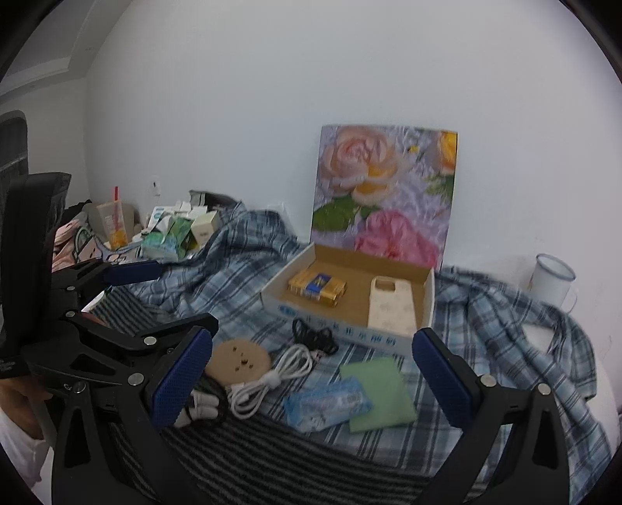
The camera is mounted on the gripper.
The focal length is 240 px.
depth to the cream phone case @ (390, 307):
35 cm.
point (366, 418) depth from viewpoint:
19 cm.
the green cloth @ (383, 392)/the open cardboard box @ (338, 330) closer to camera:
The green cloth.
